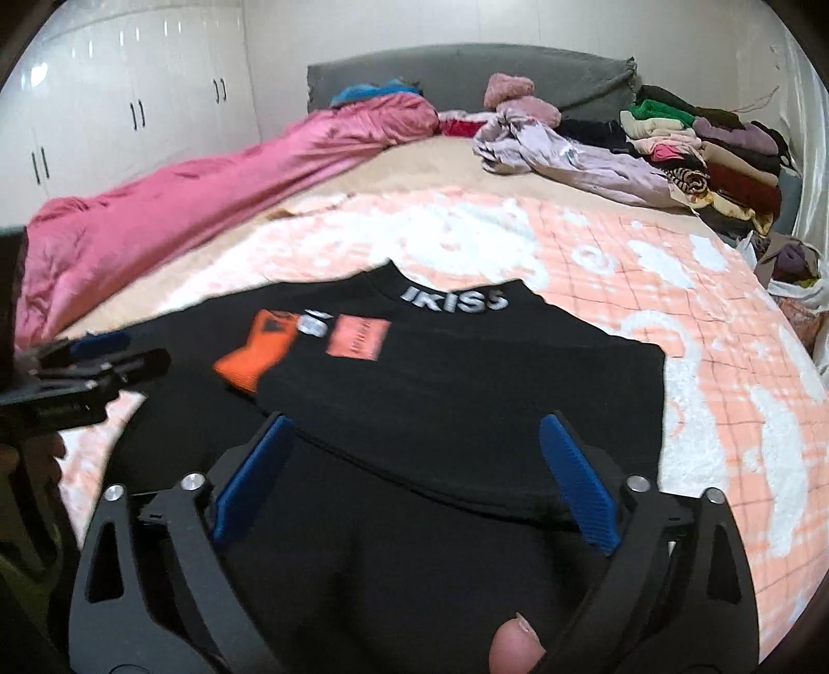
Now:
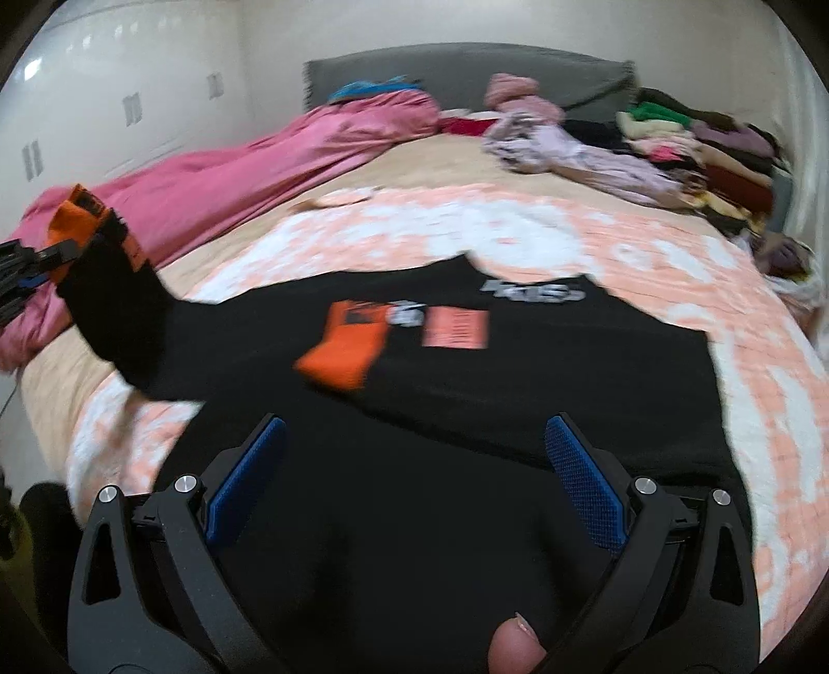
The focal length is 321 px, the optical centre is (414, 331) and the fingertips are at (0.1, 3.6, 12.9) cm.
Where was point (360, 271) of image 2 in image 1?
[299, 280]
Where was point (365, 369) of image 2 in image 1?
[262, 374]
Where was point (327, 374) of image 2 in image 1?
[236, 377]
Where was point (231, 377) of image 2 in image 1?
[168, 378]
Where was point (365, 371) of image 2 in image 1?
[262, 376]
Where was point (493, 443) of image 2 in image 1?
[351, 453]
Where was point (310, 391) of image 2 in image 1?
[229, 393]
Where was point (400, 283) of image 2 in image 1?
[320, 293]
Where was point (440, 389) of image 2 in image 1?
[319, 396]
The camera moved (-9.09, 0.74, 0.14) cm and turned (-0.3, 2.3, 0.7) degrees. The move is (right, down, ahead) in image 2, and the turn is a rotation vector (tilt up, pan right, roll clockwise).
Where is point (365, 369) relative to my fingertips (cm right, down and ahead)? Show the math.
Match in image 1: (262, 374)
Lens distortion: too large to triangulate
Depth by eye ≈ 21.3 cm
Right of the camera = (x - centre x) × depth / focal length = (365 - 414) × 21.3 / 321 = -3.3 cm
Down from the camera = (y - centre y) × depth / focal length = (369 - 331) × 21.3 / 321 = 2.5 cm
From the fingertips = (right, down, depth) - fingertips = (-3.3, 2.5, 21.3) - (0.1, 3.6, 12.9) = (-3.4, -1.1, 8.4) cm
Between the fingers? no
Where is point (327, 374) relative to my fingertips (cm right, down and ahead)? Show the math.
Match in image 1: (236, 377)
Lens distortion: too large to triangulate
Depth by eye ≈ 21.4 cm
Right of the camera ≈ -6.0 cm
Down from the camera ≈ 3.0 cm
From the fingertips = (right, down, depth) - fingertips = (-6.0, 3.0, 21.4) - (0.1, 3.6, 12.9) = (-6.1, -0.6, 8.5) cm
Between the fingers? no
